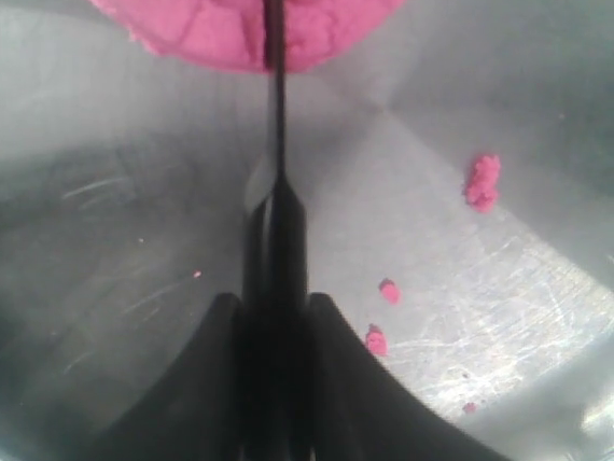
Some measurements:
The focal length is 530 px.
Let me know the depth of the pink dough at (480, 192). 13.8 cm.
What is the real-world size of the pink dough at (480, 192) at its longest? 1.5 cm.
